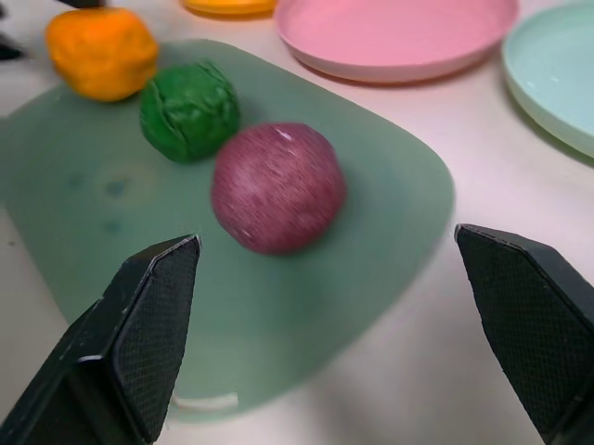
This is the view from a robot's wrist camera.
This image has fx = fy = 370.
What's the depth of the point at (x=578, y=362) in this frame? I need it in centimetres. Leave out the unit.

6.0

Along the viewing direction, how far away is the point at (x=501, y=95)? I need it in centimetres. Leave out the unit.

25.8

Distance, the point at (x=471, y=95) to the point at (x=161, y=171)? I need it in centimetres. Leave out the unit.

22.2

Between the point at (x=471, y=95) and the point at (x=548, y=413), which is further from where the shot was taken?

point at (x=471, y=95)

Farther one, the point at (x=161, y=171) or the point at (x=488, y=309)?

point at (x=161, y=171)

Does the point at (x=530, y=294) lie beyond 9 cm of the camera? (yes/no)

No.

